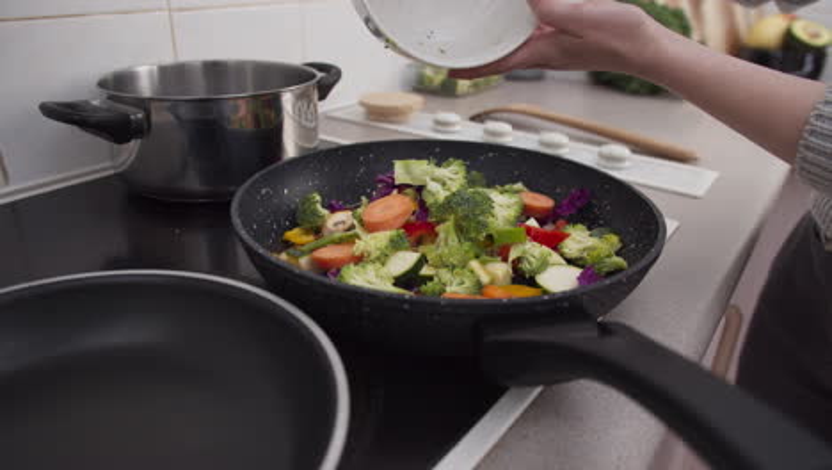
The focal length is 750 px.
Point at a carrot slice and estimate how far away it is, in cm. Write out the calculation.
Pixel: (388, 212)
Opposite edges: (363, 221), (415, 203)
Span in the image = sqrt((415 - 363)**2 + (221 - 203)**2) = 55 px
True span ~ 4.2 cm
Distance from the camera = focal length * true span / span in the image = 750 * 4.2 / 55 = 57.3 cm
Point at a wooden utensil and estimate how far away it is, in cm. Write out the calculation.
Pixel: (598, 130)
Opposite edges: (472, 116), (697, 157)
Span in the image = sqrt((697 - 472)**2 + (157 - 116)**2) = 229 px
True span ~ 26.7 cm
Distance from the camera = focal length * true span / span in the image = 750 * 26.7 / 229 = 87.4 cm
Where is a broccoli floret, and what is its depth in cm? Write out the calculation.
Pixel: (480, 210)
Opposite edges: (431, 214), (521, 209)
Span in the image = sqrt((521 - 431)**2 + (214 - 209)**2) = 90 px
True span ~ 6.6 cm
Distance from the camera = focal length * true span / span in the image = 750 * 6.6 / 90 = 55.0 cm
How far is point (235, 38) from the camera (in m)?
0.854
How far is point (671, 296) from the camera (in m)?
0.576
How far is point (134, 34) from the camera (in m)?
0.743
